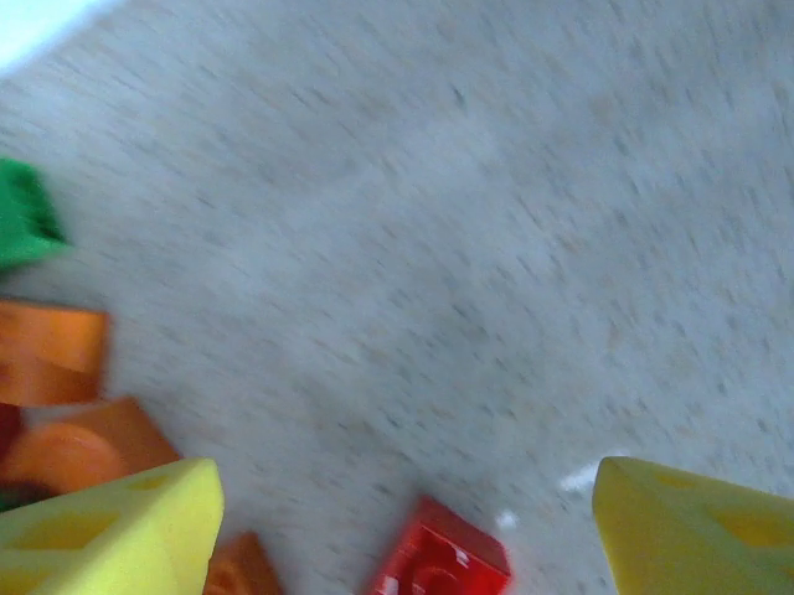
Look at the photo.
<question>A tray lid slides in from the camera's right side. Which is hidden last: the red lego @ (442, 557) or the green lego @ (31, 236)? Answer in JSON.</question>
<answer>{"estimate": "the green lego"}</answer>
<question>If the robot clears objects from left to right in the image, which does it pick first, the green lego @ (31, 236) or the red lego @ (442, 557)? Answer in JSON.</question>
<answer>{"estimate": "the green lego"}</answer>
